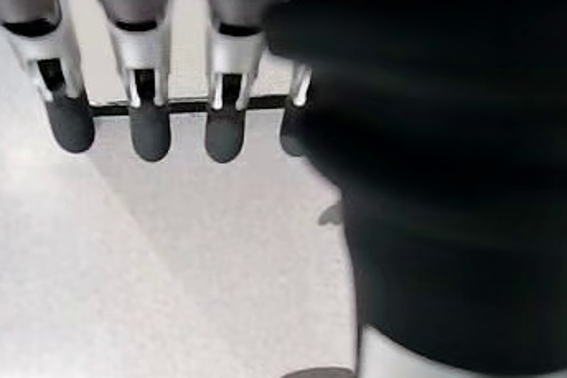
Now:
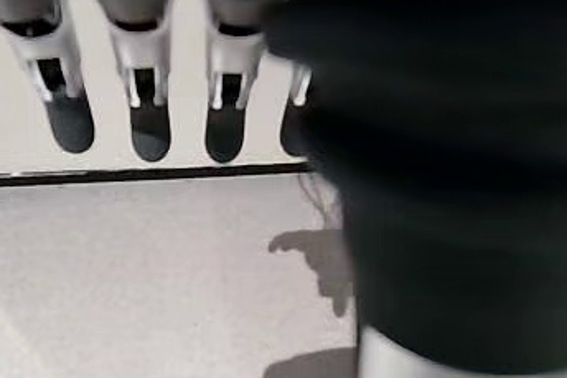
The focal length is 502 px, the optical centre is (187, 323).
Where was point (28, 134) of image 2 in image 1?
[186, 46]
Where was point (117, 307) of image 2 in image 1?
[260, 236]
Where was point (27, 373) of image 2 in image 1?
[171, 299]
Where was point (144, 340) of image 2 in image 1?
[287, 271]
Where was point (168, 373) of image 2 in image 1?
[313, 306]
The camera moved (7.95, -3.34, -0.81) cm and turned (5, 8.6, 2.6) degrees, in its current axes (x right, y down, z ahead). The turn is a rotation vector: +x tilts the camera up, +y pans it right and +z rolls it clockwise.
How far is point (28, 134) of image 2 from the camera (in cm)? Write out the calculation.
Same point in image 1: (186, 46)
Lens distortion: small
With the camera's turn undone = (186, 46) rotated by (-5, -8.6, -2.6) degrees = (100, 100)
Parallax in x = 100 − 28 = 72 px
Pixels from centre = 100 − 187 = -87 px
Depth = (focal length × move right − pixels from centre × move ahead) / parallax = (502 × 7.95 − (-87) × (-0.81)) / 72 = (3990.9 − 70.47) / 72 = 3920.43 / 72 = 54.5 cm
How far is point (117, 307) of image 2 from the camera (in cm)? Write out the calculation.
Same point in image 1: (260, 236)
Lens distortion: small
With the camera's turn undone = (260, 236) rotated by (-5, -8.6, -2.6) degrees = (181, 280)
Parallax in x = 181 − 117 = 64 px
Pixels from centre = 181 − 187 = -6 px
Depth = (focal length × move right − pixels from centre × move ahead) / parallax = (502 × 7.95 − (-6) × (-0.81)) / 64 = (3990.9 − 4.86) / 64 = 3986.04 / 64 = 62.3 cm
